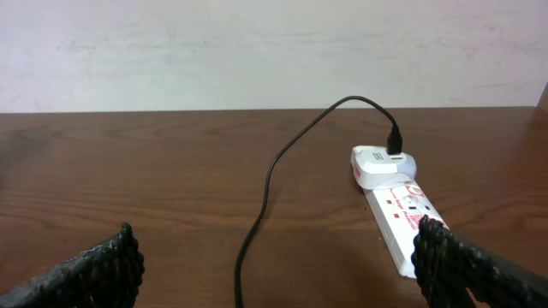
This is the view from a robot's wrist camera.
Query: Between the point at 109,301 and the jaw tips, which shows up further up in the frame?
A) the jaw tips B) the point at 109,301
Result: A)
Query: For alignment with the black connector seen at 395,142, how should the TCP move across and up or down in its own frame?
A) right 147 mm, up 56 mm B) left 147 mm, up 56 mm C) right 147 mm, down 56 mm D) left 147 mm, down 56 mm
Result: C)
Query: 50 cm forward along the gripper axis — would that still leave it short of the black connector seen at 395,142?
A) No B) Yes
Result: A)
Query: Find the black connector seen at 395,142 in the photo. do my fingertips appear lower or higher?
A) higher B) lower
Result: B)
